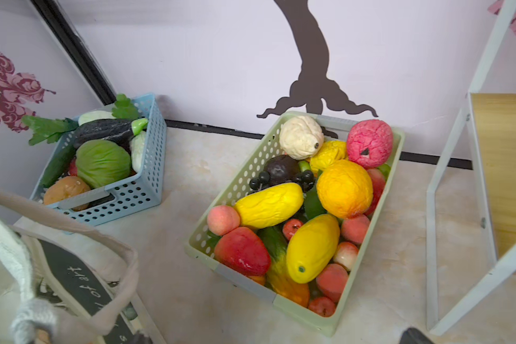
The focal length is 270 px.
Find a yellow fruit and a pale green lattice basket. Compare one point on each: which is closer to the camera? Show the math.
Yellow fruit: pixel (312, 247), depth ≈ 30.3 cm
Pale green lattice basket: pixel (199, 245), depth ≈ 35.6 cm
Comparison: 30.3 < 35.6
Closer: yellow fruit
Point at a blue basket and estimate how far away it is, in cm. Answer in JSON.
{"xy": [133, 192], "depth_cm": 47.4}
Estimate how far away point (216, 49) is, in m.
0.528
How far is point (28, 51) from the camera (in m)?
0.589
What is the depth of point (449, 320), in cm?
25.8
